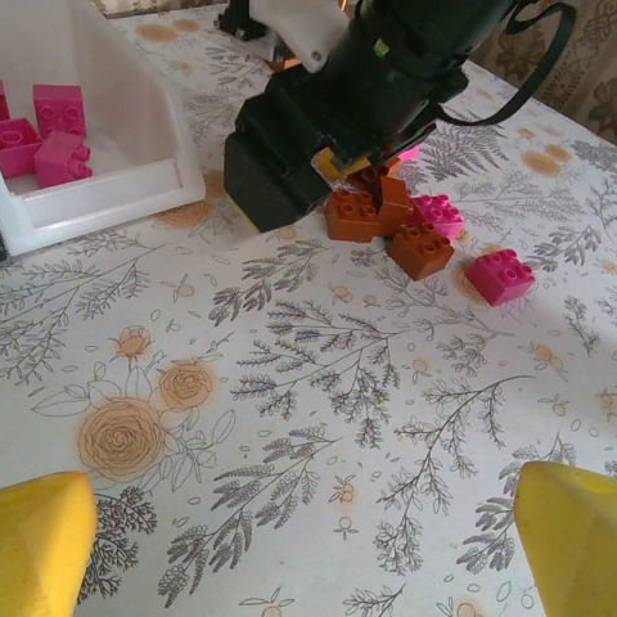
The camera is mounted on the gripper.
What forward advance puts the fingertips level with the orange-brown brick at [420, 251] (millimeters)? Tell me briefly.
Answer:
It's 252 mm.
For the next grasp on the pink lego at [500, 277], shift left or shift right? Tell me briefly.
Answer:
Right.
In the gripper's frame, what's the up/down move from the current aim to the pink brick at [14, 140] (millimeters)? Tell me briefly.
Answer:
A correction of 29 mm up.
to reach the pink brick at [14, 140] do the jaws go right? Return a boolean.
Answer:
False
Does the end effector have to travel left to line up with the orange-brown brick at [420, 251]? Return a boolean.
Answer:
False
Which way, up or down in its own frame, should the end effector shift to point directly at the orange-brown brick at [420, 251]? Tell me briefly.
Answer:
It's down.
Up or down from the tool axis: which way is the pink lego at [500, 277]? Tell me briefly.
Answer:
Go down.
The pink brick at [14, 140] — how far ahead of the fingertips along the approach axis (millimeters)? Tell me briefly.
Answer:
271 mm in the pointing direction.
